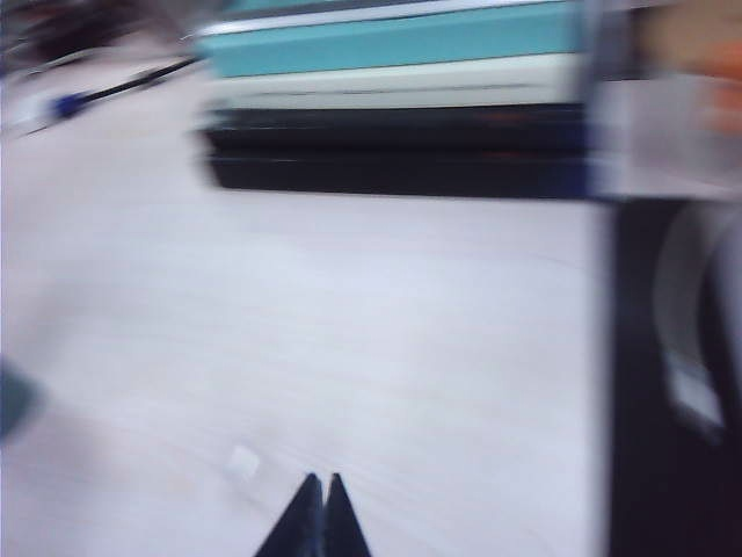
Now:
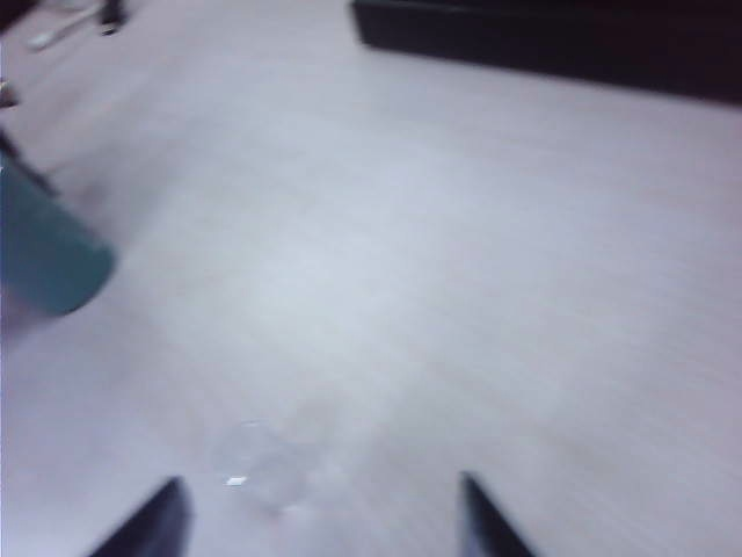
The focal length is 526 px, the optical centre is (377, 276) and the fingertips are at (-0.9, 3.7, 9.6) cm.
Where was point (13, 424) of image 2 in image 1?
out of view
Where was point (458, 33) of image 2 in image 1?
[292, 174]
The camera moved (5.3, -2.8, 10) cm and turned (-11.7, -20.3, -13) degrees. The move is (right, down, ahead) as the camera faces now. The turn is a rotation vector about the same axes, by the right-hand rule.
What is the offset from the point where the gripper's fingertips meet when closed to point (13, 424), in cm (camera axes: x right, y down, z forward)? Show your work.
Match in image 1: out of view, so can't triangulate
Estimated depth: about 23.7 cm
Right of the camera = (x - centre x) * depth / focal length = (13 - 377) * 23.7 / 526 = -16.4 cm
Down from the camera = (y - centre y) * depth / focal length = (424 - 276) * 23.7 / 526 = 6.7 cm
From the fingertips = (right, down, depth) - fingertips = (-16.4, 6.7, 23.7) - (-0.9, 3.7, 9.6) = (-15.5, 3.0, 14.1) cm
Is that point where the fingertips would close? no
